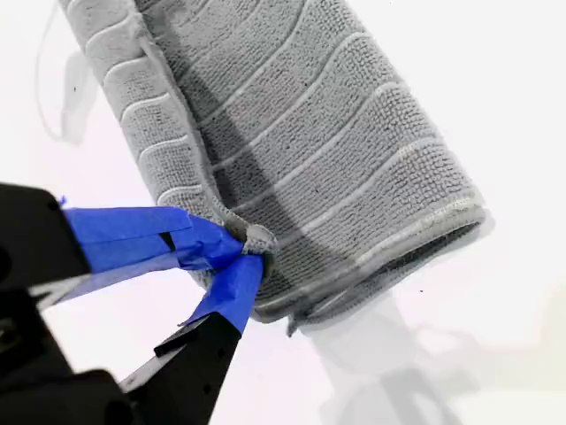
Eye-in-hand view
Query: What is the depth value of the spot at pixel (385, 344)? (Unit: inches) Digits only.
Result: 7.1
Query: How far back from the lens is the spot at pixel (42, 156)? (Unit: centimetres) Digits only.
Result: 34.8
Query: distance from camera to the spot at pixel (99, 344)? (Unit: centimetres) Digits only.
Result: 31.1
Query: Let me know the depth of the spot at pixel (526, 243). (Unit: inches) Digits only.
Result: 5.7
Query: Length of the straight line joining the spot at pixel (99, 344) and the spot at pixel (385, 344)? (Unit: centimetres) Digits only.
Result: 23.3
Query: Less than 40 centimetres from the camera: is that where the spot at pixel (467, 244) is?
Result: Yes
